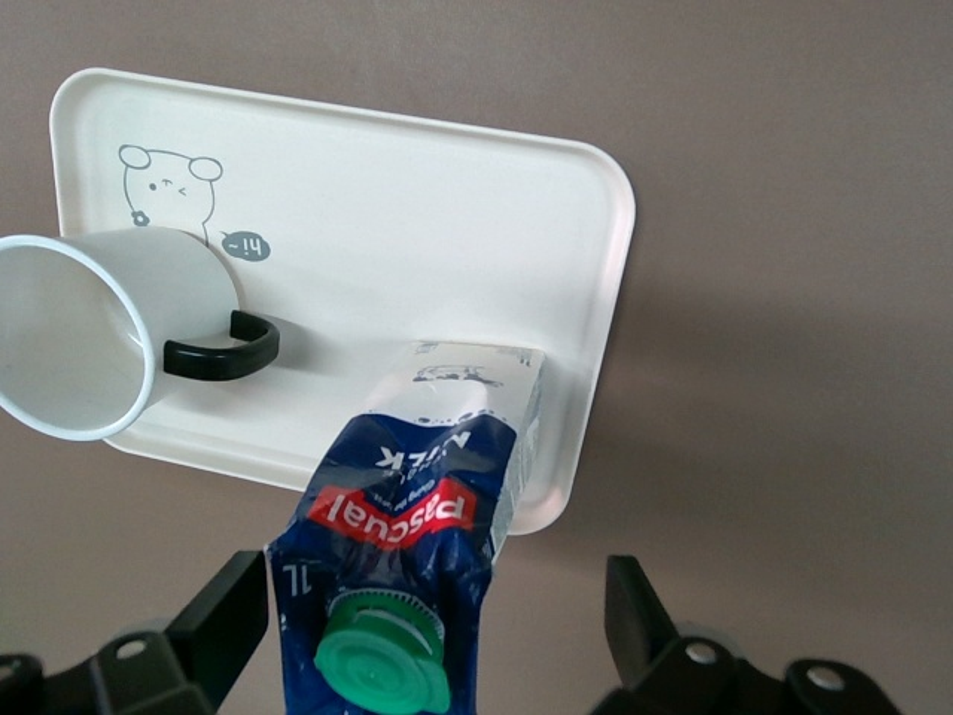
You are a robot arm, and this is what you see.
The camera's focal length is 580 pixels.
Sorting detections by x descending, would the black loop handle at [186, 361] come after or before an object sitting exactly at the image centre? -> after
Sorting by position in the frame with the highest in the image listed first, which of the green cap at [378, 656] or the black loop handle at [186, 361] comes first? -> the black loop handle
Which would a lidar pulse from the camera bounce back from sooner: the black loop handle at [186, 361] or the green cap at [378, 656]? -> the green cap
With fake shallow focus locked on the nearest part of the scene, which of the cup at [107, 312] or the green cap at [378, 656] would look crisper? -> the green cap
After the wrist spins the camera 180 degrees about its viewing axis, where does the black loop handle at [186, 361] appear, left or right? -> right
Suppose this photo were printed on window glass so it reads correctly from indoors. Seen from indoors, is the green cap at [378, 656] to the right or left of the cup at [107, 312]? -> right
